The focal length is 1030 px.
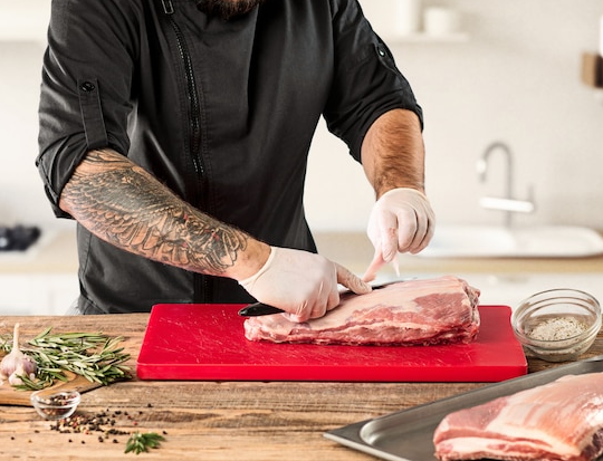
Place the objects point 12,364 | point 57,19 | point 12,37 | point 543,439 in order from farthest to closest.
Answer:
1. point 12,37
2. point 57,19
3. point 12,364
4. point 543,439

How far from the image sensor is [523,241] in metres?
4.42

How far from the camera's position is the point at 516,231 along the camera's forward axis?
14.9 ft

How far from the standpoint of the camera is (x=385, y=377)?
6.16 ft

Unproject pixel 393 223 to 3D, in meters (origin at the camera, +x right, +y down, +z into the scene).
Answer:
(0.21, -0.02, 2.31)

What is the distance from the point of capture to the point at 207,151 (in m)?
2.43

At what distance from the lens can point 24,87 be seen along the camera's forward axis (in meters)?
4.61

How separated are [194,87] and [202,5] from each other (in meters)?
0.19

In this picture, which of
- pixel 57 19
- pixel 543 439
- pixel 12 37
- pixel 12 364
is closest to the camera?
pixel 543 439

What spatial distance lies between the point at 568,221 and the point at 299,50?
8.07 feet

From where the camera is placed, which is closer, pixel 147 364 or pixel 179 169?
pixel 147 364

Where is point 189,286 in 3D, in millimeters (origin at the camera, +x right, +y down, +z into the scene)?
(-271, 135, 2488)

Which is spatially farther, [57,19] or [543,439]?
[57,19]

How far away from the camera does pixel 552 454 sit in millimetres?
1493

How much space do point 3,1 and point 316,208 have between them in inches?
63.5

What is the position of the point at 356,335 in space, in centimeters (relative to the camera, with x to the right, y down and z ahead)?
(11, 21, 204)

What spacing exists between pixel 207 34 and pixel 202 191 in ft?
1.21

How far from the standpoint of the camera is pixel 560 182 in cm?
460

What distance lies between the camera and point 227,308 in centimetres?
226

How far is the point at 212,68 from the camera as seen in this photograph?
2.39 meters

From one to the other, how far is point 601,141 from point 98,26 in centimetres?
291

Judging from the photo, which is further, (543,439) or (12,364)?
(12,364)

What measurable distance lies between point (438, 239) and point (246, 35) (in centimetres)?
221
